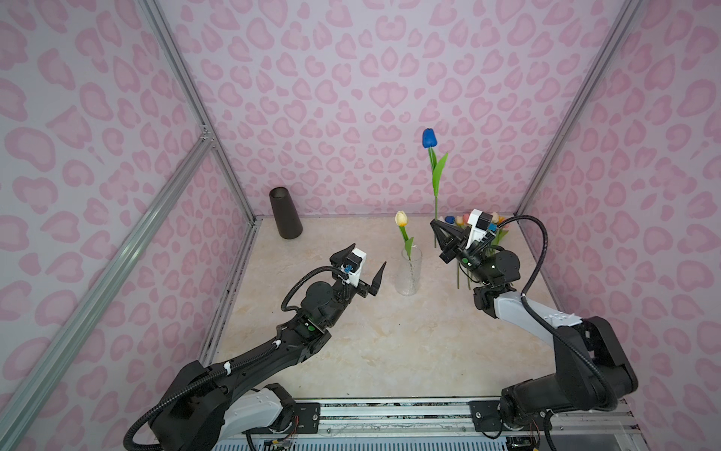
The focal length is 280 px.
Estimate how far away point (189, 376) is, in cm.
43.1
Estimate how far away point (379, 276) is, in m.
0.677
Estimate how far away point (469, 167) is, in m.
1.085
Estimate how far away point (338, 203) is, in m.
1.213
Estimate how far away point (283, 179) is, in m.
1.111
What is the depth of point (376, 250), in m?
1.114
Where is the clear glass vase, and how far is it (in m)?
(408, 274), 0.897 m
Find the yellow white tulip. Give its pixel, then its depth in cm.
(401, 218), 79.8 cm
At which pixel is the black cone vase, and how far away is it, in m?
(289, 226), 1.116 m
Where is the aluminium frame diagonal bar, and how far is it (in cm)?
(98, 292), 54.9 cm
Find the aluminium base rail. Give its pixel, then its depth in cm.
(300, 417), 75.1 cm
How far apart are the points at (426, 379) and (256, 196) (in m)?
0.939
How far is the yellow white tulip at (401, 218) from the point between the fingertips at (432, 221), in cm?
10.0
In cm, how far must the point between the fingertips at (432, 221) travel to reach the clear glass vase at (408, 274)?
23.4
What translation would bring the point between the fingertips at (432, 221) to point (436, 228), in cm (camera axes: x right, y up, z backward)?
0.8, -1.9, 0.2
